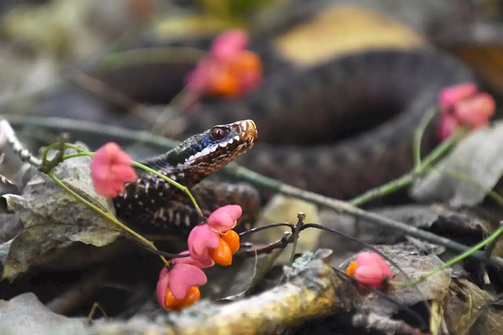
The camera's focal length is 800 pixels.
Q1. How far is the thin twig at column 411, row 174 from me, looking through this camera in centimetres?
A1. 23.7 centimetres

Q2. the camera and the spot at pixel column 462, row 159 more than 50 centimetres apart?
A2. no

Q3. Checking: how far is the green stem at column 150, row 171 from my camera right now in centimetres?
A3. 19.3 centimetres

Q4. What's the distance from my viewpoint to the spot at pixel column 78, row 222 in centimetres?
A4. 20.5 centimetres

